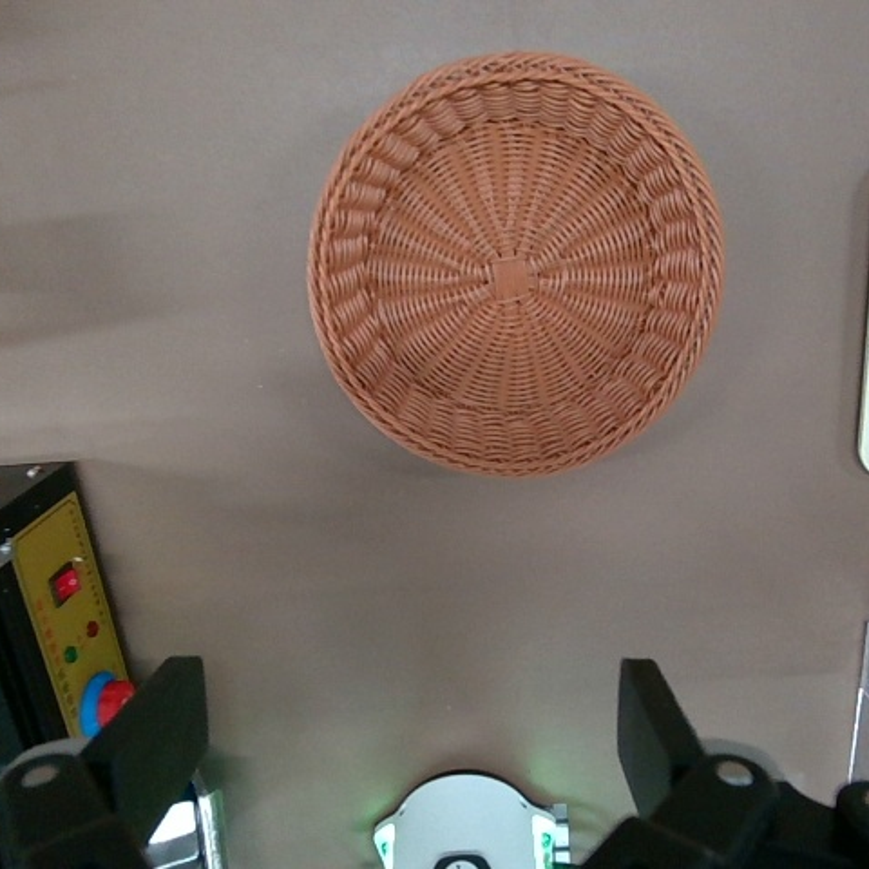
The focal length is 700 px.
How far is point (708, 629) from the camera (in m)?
0.66
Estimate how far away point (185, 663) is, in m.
0.14
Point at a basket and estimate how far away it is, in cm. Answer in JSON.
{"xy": [515, 254], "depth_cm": 53.1}
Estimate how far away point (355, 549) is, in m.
0.63
